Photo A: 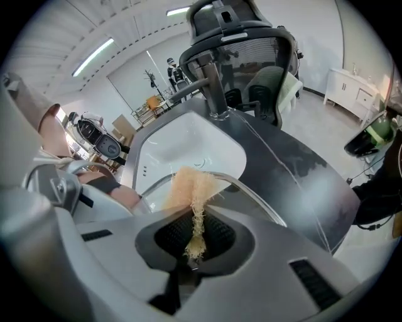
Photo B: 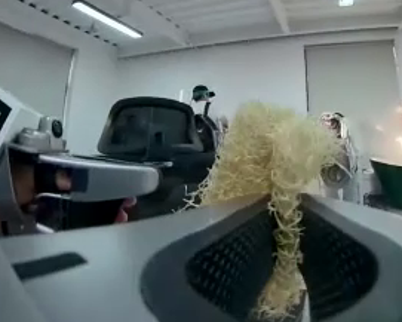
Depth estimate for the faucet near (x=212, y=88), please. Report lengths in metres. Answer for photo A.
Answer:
Roughly 0.22 m from the viewpoint.
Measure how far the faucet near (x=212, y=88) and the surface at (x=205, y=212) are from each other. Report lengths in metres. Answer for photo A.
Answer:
They're about 0.28 m apart.
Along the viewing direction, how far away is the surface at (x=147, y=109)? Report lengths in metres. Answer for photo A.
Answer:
3.21 m or so.
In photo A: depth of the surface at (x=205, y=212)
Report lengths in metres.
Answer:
0.09 m, roughly.
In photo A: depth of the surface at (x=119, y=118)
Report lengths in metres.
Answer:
The depth is 2.91 m.
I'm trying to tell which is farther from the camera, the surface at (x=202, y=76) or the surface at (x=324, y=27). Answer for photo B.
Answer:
the surface at (x=202, y=76)
